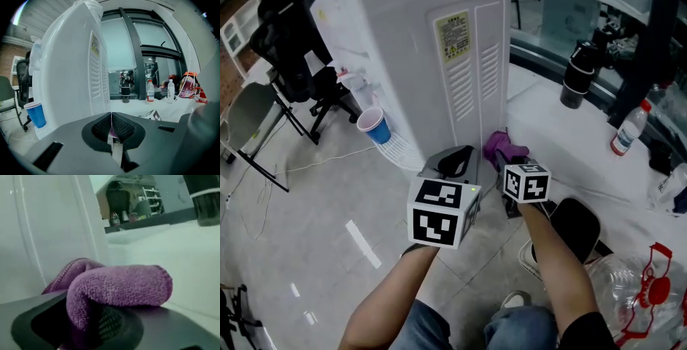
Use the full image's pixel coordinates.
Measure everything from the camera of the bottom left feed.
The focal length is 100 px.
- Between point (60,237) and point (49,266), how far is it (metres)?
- 0.039 m
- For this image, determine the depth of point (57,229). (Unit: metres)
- 0.110 m
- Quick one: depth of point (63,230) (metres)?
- 0.114 m
